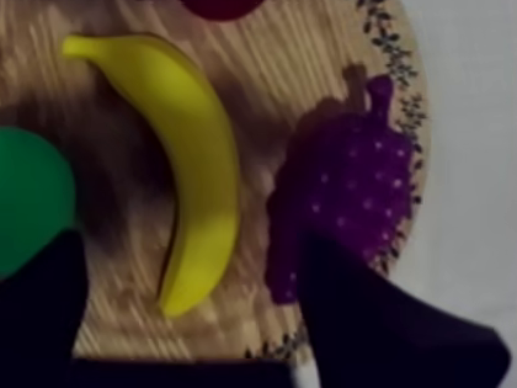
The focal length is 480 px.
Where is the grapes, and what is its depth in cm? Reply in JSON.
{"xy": [353, 190], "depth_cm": 22.0}
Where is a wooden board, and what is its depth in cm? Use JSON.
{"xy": [31, 12], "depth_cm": 20.8}
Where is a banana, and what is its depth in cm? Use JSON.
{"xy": [180, 159], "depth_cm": 21.1}
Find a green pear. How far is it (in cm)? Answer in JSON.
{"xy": [0, 196], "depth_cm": 17.4}
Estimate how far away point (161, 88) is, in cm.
20.5
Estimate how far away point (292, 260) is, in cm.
23.7
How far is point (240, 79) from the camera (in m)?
0.25
